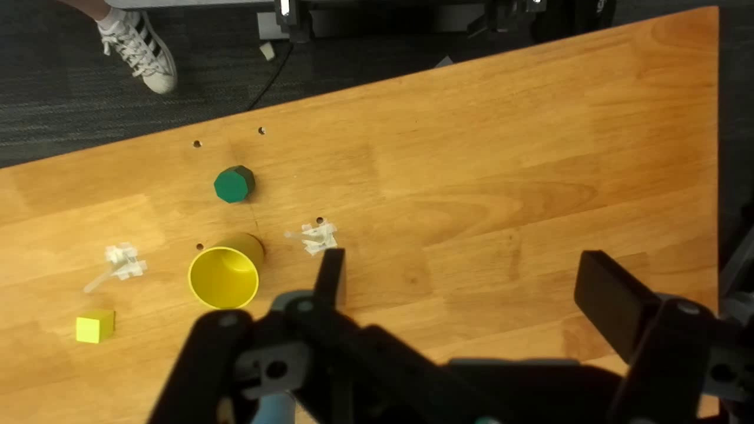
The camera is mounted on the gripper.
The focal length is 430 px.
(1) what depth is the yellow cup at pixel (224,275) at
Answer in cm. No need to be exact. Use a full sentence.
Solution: Seen from the camera, the yellow cup at pixel (224,275) lies at a depth of 55 centimetres.
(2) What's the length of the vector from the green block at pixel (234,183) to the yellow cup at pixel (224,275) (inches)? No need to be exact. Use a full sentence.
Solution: The yellow cup at pixel (224,275) lies at a distance from the green block at pixel (234,183) of about 5 inches.
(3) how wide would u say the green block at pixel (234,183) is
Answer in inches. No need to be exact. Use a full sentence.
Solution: Side to side, the width of the green block at pixel (234,183) is about 2 inches.
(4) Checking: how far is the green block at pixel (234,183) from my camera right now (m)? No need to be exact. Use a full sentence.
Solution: In this image, the depth of the green block at pixel (234,183) is roughly 0.50 metres.
